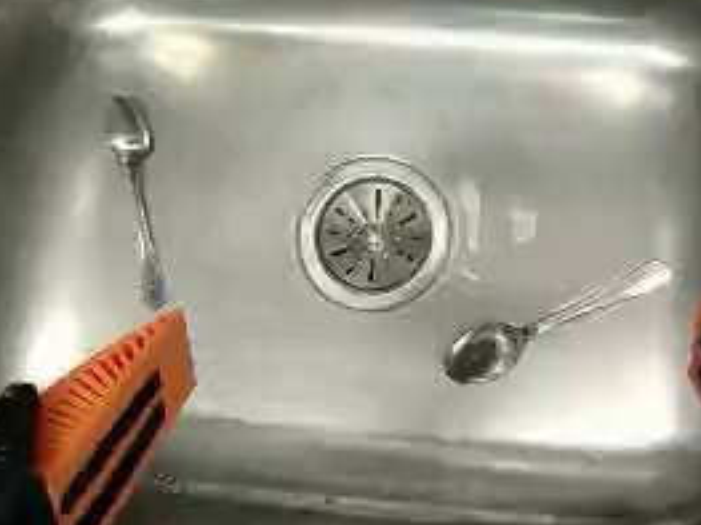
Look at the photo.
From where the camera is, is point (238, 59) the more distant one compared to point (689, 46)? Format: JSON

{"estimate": true}

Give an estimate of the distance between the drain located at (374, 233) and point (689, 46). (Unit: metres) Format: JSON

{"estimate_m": 0.264}

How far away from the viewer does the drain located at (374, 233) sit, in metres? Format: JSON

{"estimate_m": 0.468}

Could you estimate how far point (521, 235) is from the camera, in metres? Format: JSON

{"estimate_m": 0.447}

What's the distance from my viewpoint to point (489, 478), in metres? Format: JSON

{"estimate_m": 0.428}

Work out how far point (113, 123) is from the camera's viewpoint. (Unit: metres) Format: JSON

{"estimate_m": 0.492}

